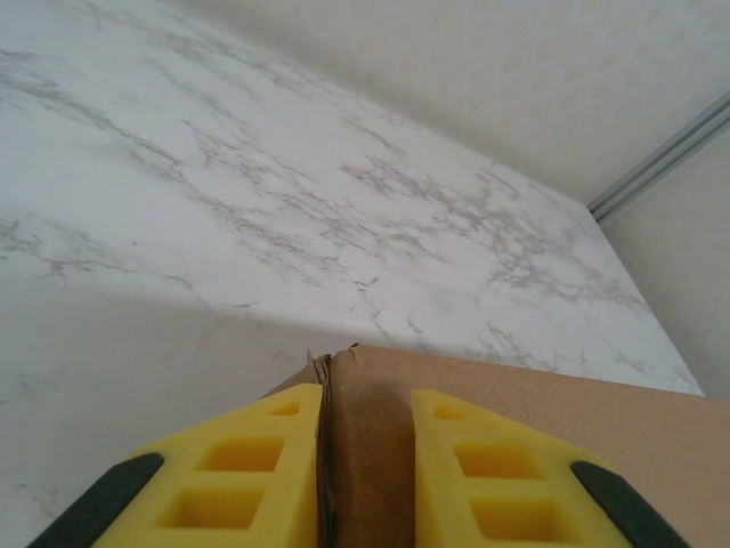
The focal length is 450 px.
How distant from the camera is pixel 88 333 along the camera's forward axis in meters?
0.231

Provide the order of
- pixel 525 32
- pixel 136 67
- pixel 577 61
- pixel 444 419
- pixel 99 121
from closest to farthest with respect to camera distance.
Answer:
pixel 444 419 → pixel 99 121 → pixel 136 67 → pixel 525 32 → pixel 577 61

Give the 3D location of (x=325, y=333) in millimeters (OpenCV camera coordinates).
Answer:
(-27, 44, 316)

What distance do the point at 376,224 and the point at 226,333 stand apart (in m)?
0.202

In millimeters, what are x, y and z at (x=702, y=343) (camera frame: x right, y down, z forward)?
(519, 109, 677)

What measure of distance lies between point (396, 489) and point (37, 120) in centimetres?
33.4

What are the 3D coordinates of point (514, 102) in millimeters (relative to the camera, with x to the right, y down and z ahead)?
(225, -252, 659)

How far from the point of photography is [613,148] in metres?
0.764

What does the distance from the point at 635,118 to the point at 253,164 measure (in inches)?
25.58

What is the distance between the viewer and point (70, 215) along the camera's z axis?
265 millimetres

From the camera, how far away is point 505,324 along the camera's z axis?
1.467ft

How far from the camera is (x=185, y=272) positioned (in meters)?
0.284

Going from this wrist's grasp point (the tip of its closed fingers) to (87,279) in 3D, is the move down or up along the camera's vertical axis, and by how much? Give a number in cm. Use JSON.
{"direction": "up", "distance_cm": 2.6}

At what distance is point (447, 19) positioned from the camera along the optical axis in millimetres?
548

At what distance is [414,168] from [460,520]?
51.8 centimetres

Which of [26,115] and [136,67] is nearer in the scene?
[26,115]

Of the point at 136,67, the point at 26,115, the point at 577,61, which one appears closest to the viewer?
the point at 26,115

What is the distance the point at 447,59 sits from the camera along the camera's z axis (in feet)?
1.938

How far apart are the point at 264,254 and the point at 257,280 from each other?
26mm

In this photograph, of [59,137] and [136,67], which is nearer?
[59,137]

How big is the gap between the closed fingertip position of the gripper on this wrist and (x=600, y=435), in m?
0.085

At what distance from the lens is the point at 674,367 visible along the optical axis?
24.07 inches

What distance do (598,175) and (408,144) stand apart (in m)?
0.440

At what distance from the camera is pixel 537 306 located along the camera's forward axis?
19.85 inches

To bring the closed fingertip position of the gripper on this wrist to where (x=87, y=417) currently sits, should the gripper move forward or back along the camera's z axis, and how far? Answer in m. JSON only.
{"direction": "forward", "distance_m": 0.113}

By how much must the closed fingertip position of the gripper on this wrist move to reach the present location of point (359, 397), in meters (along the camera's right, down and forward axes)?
(-0.002, -0.002, 0.004)
